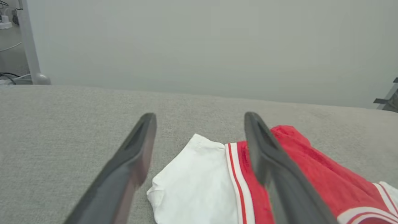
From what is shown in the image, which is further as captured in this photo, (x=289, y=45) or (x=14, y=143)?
(x=289, y=45)

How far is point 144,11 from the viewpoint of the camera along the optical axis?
0.549m

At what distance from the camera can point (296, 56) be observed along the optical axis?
0.679m

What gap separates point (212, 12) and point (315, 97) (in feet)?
1.560

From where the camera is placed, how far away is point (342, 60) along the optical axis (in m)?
0.708

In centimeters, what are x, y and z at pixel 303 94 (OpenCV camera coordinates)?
(35.6, -6.0, 77.0)

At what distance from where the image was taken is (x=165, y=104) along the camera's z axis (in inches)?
15.68

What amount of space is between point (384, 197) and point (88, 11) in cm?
66.7

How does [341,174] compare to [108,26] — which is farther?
[108,26]

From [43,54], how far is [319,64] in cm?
81.8

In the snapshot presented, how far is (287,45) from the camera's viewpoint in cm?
65.3

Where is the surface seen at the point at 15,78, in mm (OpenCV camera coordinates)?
(-807, -144, 924)

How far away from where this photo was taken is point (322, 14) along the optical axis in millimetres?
608

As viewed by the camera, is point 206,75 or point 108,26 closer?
point 108,26

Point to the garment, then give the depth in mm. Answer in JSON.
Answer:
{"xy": [340, 183], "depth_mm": 264}

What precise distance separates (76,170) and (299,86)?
2.308ft

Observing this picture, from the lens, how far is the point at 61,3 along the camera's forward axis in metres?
0.515

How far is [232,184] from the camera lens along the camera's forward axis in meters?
0.275
